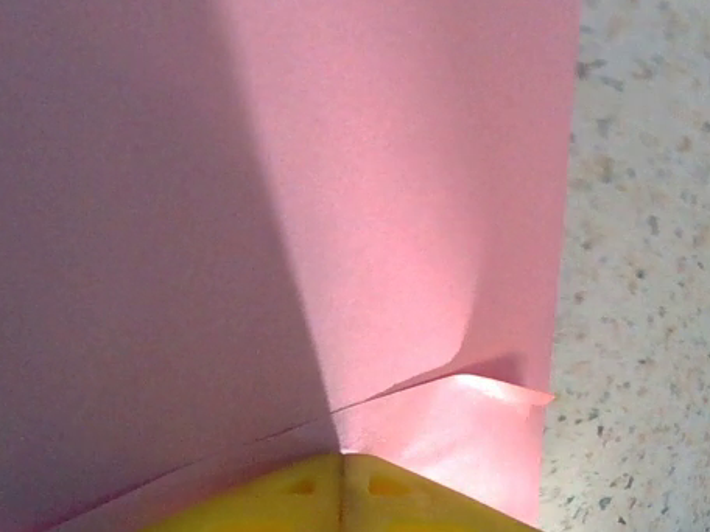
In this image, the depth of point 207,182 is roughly 7.4 cm.
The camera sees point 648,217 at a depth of 13.0 cm.
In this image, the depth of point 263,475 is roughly 8.5 cm.
